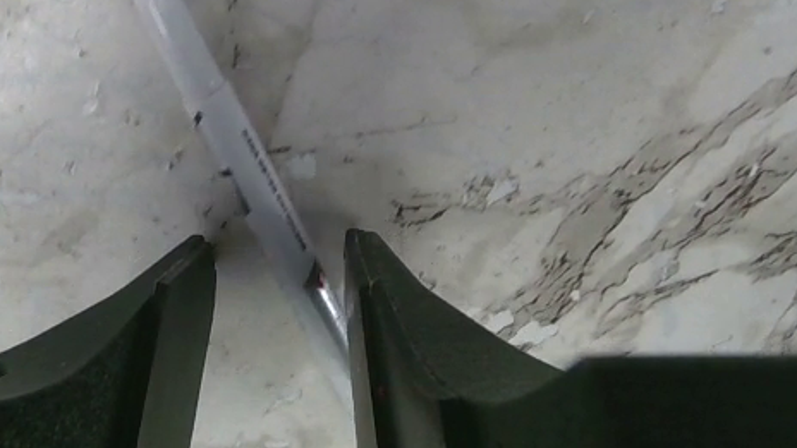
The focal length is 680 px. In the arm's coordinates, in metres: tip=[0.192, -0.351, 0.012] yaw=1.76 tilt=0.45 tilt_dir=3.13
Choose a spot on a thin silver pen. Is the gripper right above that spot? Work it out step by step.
Thin silver pen: pixel (213, 110)
Spot straight below the gripper: (275, 241)
Gap right in the image: about -0.011 m
Gap up in the image: about 0.032 m
Image right, in the arm's axes = (cos(yaw), sin(yaw)) = (cos(1.76), sin(1.76)) = (-0.188, 0.982)
Image up, in the arm's axes = (-sin(yaw), cos(yaw)) = (-0.982, -0.188)
Move = gap right * image right + gap up * image up = -0.011 * (-0.188, 0.982) + 0.032 * (-0.982, -0.188) = (-0.029, -0.017) m
New position = tip + move = (0.192, -0.351) + (-0.029, -0.017) = (0.163, -0.368) m
Distance to move = sqrt((-0.029)^2 + (-0.017)^2) = 0.034 m
Lined up (within 0.02 m)? 0.034 >= 0.02, so no
